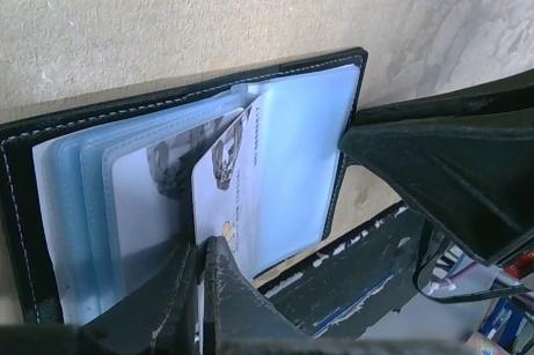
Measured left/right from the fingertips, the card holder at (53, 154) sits 0.037m to the left.
